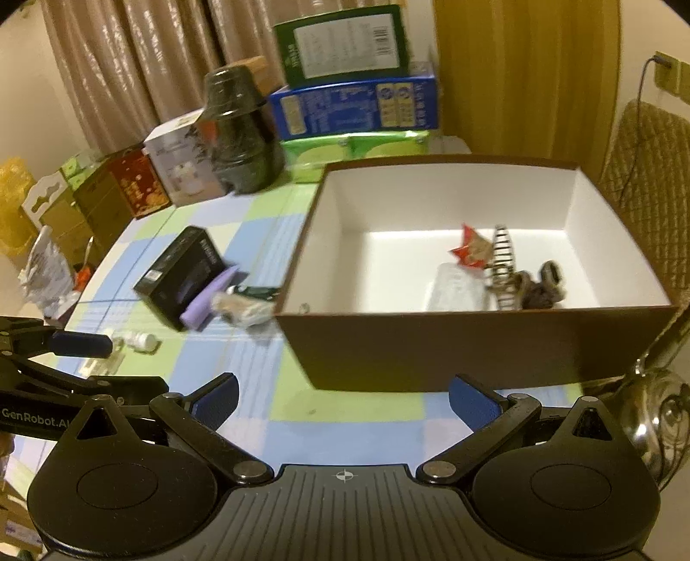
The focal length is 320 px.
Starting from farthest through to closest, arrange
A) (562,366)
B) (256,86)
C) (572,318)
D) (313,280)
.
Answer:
(256,86)
(313,280)
(562,366)
(572,318)

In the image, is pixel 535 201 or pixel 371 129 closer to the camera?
pixel 535 201

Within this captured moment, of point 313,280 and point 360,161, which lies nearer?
point 313,280

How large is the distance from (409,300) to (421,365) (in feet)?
0.419

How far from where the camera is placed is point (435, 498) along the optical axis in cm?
4.9

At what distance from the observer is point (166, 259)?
0.382 m

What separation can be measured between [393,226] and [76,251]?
1.342 metres

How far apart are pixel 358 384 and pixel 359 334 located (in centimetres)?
8.2

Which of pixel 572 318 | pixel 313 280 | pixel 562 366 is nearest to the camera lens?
pixel 572 318

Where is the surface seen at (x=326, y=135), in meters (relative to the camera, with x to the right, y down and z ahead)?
(-0.030, -0.284, 0.512)

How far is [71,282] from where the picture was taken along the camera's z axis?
0.958 metres

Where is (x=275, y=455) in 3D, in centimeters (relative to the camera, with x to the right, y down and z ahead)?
(-6.3, 14.5, 27.1)

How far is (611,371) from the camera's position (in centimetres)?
23.6

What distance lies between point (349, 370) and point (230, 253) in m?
0.319

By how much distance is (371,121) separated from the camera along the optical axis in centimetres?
47.5

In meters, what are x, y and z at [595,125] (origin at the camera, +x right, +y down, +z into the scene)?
(0.663, -0.457, 0.560)

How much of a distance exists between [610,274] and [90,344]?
1.633ft

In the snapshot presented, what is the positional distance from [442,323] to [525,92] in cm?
69.5

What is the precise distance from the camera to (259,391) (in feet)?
1.057

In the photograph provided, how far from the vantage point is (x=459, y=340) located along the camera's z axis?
0.222 m

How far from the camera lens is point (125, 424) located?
6.2 centimetres

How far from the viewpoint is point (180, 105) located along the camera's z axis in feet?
4.246
